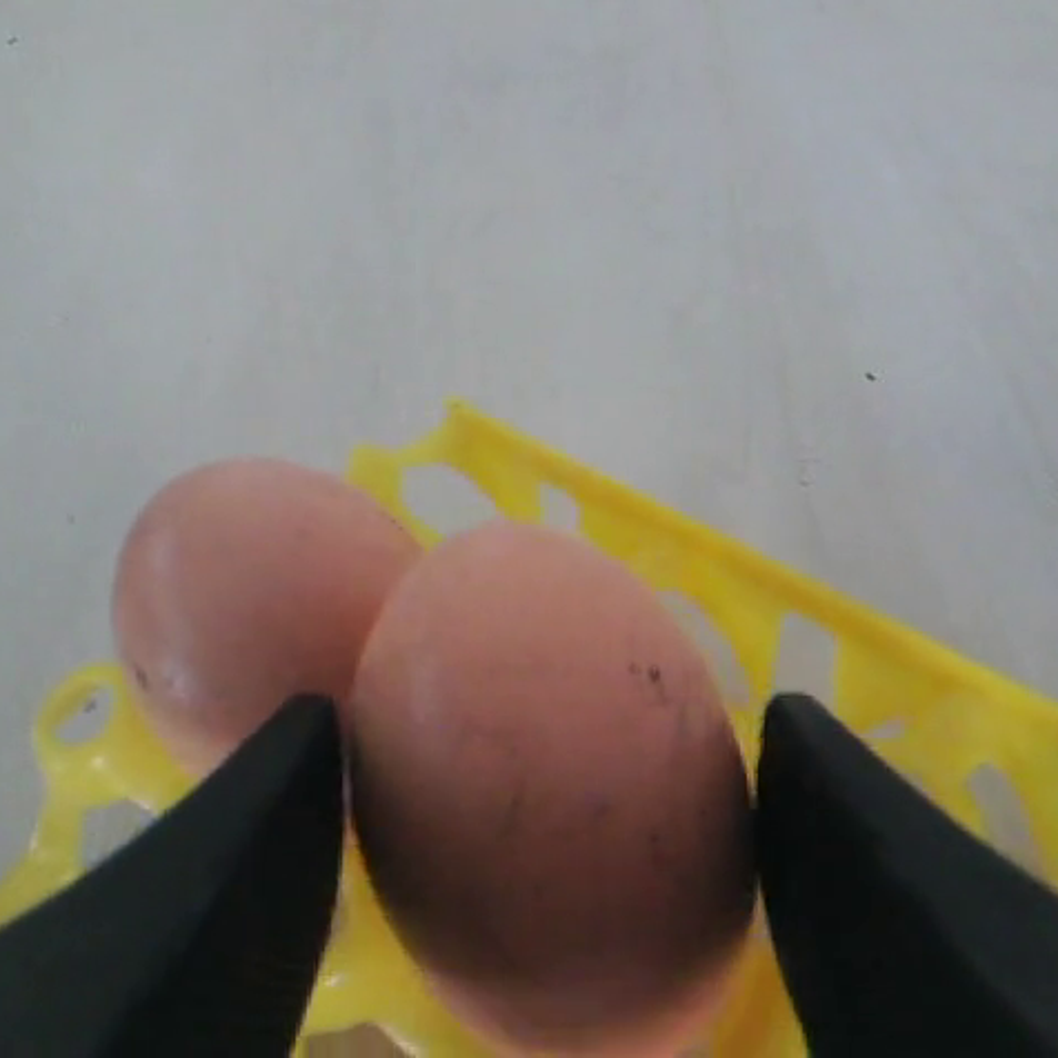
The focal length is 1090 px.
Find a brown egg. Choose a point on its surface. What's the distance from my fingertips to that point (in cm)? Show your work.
Where the fingertips would meet: at (558, 769), depth ≈ 12.0 cm
Brown egg: at (550, 790), depth ≈ 9.7 cm
Forward = object depth − fingertip depth = 9.7 − 12.0 = -2.3 cm
Right of the fingertips ≈ -0.1 cm
Down from the fingertips ≈ -0.4 cm
Straight-line distance = √(forward² + right² + down²) = √((-2.3)² + (-0.1)² + (-0.4)²) = 2.3 cm
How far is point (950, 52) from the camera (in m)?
0.270
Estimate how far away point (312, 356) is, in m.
0.255
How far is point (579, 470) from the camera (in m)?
0.220
